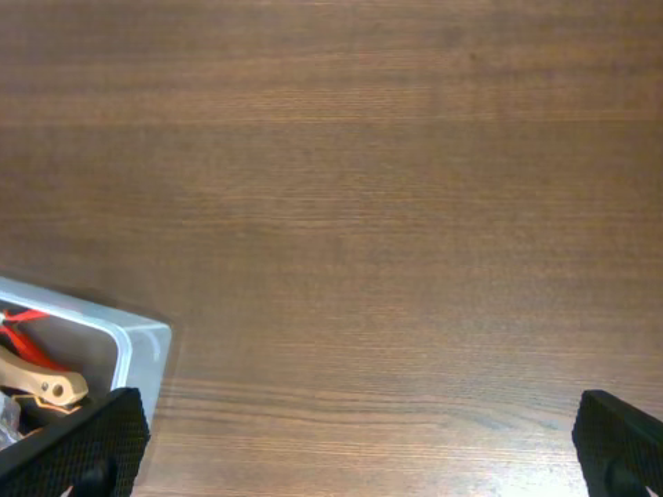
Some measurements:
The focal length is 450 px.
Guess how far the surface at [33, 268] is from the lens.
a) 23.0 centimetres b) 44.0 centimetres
b
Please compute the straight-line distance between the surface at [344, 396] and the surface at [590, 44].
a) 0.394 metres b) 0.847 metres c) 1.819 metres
a
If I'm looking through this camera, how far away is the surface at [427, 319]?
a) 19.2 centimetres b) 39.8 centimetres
b
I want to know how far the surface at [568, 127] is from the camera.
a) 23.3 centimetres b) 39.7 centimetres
b
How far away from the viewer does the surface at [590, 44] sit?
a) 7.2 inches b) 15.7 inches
b
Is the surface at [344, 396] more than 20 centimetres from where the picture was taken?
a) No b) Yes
b
